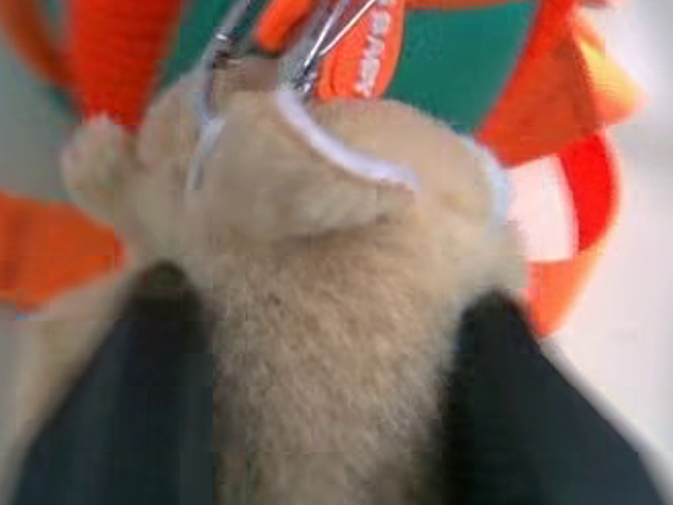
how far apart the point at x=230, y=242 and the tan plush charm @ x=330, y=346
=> Roughly 0.015m.
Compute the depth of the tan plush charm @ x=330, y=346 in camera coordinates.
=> Roughly 0.073m.
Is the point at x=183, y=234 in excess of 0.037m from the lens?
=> Yes.
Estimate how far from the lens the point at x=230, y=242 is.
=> Roughly 0.078m.
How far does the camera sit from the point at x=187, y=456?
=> Roughly 0.064m.
